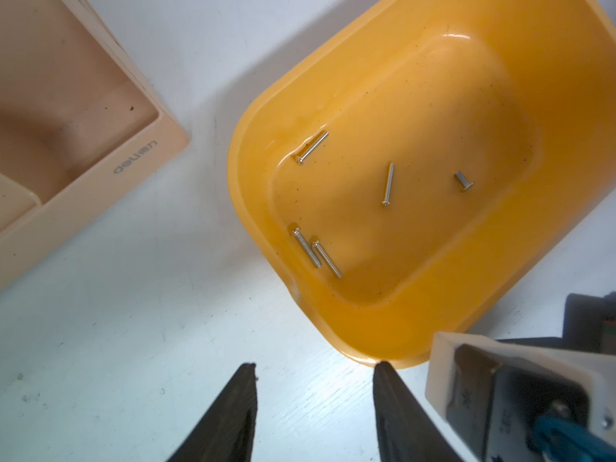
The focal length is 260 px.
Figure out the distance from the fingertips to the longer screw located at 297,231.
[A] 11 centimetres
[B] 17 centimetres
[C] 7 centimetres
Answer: A
